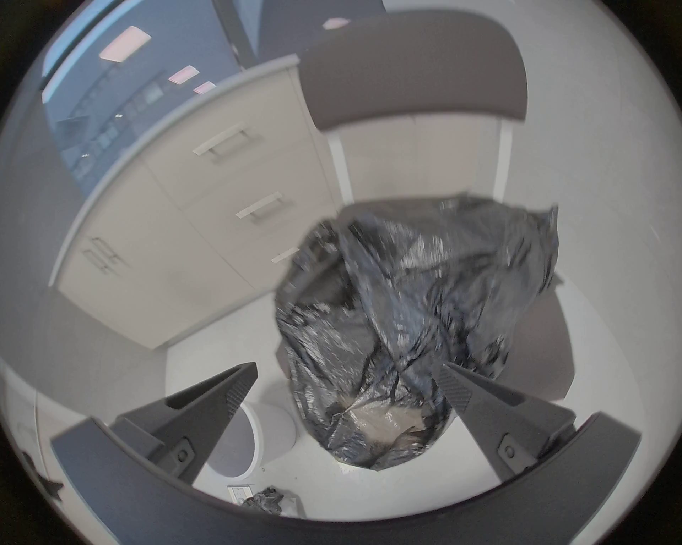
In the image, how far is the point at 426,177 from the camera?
2.247 feet

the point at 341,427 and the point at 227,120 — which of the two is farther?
the point at 227,120

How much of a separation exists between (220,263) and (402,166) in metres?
0.770

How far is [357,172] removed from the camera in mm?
574

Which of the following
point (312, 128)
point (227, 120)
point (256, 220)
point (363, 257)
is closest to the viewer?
point (363, 257)

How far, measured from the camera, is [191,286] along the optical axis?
0.599 m

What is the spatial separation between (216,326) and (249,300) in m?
0.243

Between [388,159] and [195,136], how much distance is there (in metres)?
0.599

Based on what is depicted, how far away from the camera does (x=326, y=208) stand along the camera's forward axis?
62.7 cm

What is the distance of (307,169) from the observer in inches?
19.97

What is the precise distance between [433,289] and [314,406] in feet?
0.528

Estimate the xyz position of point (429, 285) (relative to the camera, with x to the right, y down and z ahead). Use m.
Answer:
(0.092, 0.013, 0.180)

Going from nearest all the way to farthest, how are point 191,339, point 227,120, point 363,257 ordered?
1. point 363,257
2. point 227,120
3. point 191,339

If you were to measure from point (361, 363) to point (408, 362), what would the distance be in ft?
0.137

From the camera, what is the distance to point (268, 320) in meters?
0.782

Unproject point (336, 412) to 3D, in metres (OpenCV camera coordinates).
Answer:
(-0.005, 0.120, 0.134)

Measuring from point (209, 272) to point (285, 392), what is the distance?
0.524 metres

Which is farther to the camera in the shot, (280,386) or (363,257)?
(280,386)

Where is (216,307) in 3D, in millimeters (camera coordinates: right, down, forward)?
(-568, 155, 727)

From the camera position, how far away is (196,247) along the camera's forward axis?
0.517 metres

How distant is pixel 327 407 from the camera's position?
0.137 m

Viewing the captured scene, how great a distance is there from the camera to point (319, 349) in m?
0.162
